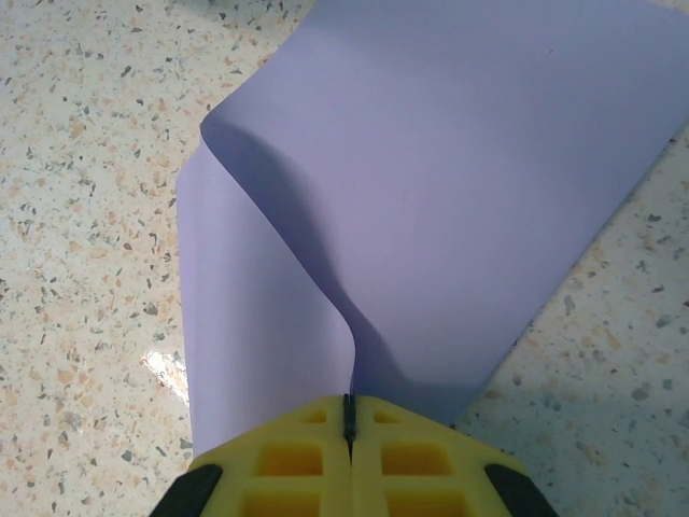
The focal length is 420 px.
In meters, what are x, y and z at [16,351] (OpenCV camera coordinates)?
(-0.099, 0.027, 0.126)

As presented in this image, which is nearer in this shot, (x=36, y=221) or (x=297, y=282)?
(x=297, y=282)

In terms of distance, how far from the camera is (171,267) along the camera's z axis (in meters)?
0.119

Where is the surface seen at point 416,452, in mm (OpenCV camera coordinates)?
(12, 32, 70)

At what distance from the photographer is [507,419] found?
96 millimetres

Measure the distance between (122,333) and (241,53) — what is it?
8.9 cm

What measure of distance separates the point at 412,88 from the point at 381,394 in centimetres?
8.0

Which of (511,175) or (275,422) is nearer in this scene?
(275,422)

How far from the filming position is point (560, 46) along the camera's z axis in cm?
10.6

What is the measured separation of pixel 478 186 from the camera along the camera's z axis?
4.15 inches

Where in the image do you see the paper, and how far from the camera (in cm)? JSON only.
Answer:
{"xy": [452, 162], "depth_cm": 10.8}

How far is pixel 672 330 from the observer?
0.302 ft

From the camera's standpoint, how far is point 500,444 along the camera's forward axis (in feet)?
0.314

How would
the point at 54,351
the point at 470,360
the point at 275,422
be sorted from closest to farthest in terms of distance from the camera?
1. the point at 275,422
2. the point at 470,360
3. the point at 54,351

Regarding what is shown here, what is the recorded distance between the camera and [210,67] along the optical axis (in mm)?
127

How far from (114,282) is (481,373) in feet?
0.342

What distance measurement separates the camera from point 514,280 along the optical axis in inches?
3.95

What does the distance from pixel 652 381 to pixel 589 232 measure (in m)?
0.035
